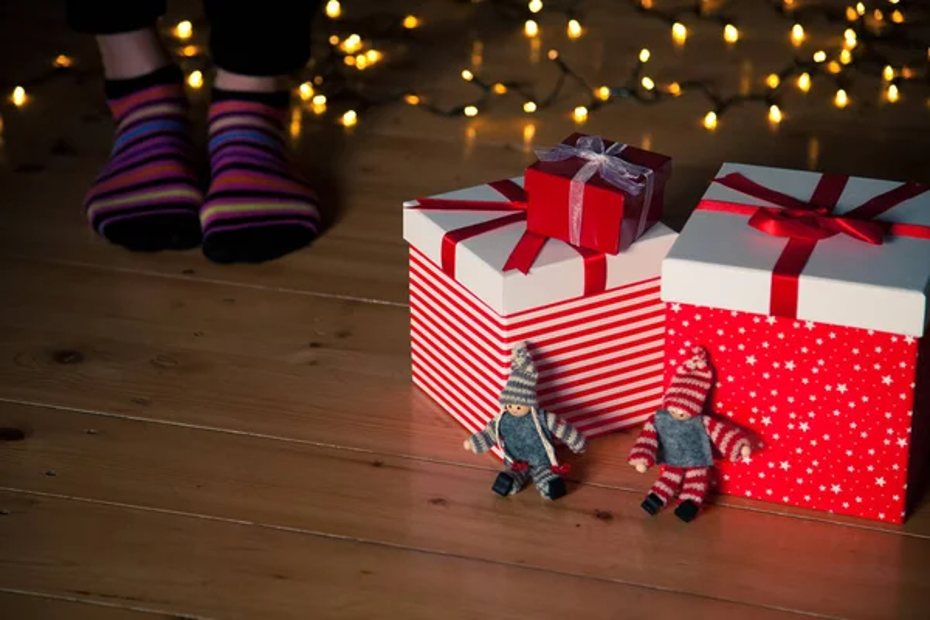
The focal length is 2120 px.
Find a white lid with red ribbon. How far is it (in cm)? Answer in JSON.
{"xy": [515, 251], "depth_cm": 138.8}
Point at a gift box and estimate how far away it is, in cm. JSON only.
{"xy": [530, 307], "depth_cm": 137.9}
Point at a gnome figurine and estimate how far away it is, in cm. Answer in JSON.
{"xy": [685, 442], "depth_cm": 136.4}
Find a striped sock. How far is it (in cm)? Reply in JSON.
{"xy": [148, 168], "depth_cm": 173.9}
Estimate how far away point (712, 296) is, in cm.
132.8
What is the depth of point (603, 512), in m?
1.374
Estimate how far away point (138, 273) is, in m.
1.678
